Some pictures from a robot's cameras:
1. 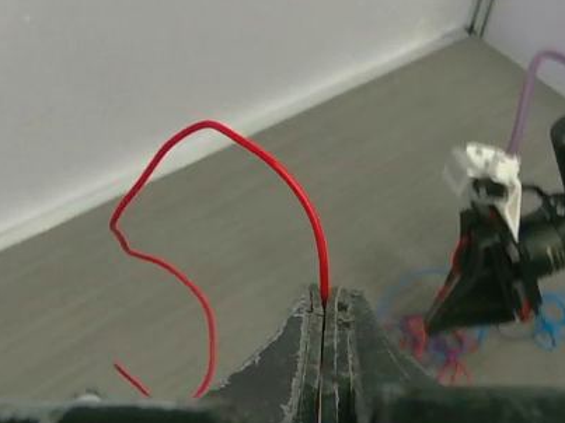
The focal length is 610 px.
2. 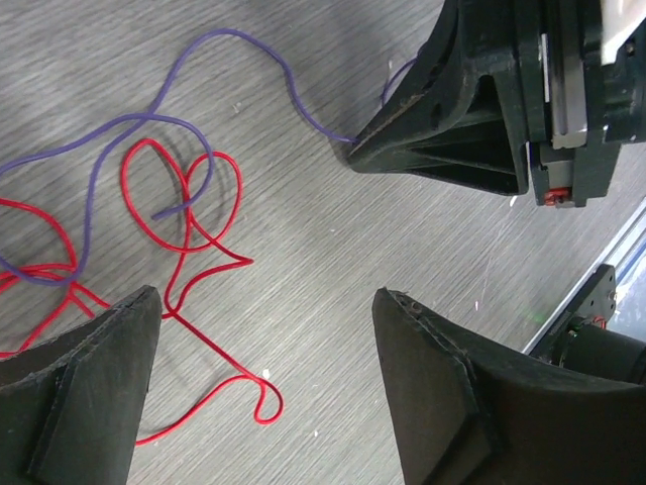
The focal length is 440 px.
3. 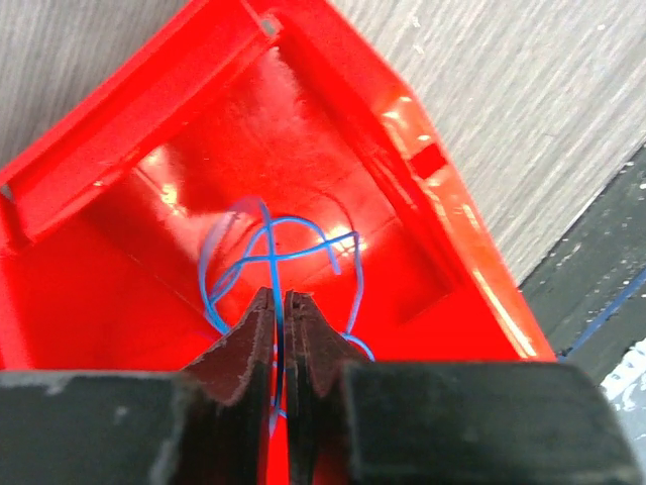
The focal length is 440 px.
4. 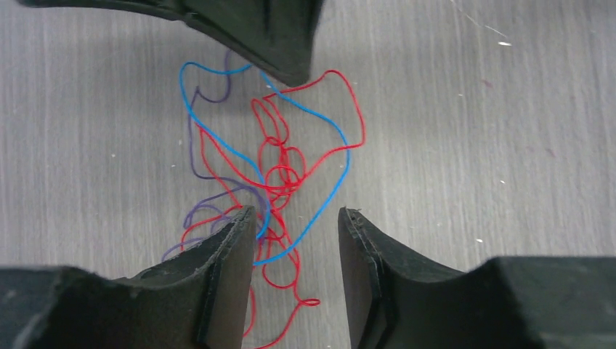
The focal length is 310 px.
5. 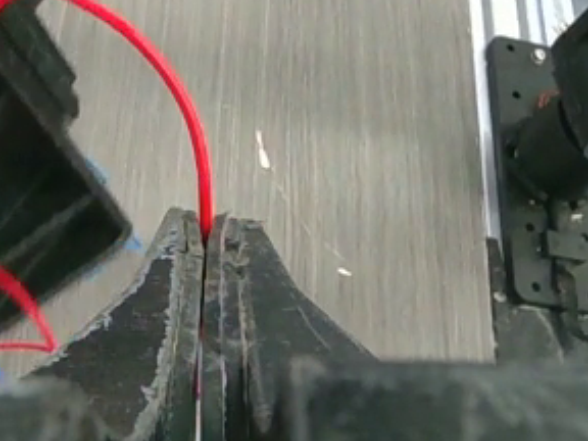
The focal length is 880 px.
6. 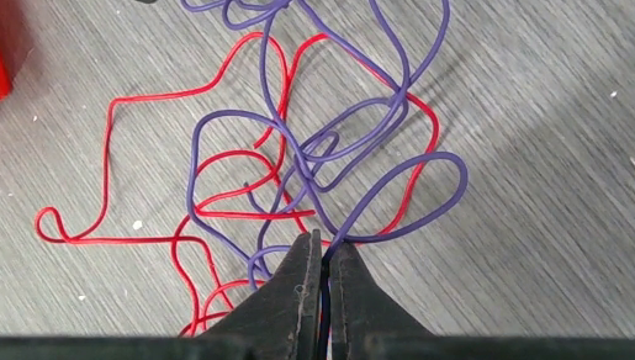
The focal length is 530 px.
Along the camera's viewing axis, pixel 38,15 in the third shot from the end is 294 mm out.
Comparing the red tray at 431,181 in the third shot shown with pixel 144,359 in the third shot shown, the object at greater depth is pixel 144,359 in the third shot shown.
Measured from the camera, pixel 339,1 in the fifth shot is 620 mm away.
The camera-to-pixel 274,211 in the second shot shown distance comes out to 206 mm.
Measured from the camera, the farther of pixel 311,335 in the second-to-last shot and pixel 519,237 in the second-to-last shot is pixel 519,237 in the second-to-last shot.
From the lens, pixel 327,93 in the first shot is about 902 mm away.
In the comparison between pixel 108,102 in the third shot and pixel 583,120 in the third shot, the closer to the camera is pixel 108,102 in the third shot.
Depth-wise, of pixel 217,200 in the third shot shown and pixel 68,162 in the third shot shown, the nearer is pixel 68,162 in the third shot shown.
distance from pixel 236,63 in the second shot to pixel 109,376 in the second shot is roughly 134 mm
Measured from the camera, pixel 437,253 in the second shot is 296 mm away.
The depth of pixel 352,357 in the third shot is 87 mm.
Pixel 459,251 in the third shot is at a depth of 109 mm.
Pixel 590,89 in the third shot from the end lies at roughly 243 mm from the camera.
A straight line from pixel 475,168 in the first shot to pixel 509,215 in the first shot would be 49 mm long.
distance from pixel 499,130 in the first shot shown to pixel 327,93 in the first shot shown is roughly 260 mm
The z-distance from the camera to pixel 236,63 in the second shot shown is 178 mm.
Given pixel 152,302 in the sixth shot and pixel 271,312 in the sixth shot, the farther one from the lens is pixel 152,302 in the sixth shot.
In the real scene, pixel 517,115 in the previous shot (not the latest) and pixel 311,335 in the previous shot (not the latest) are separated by 553 mm, point to point.
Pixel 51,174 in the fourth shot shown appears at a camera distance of 285 mm.
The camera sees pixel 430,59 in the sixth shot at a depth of 179 mm.
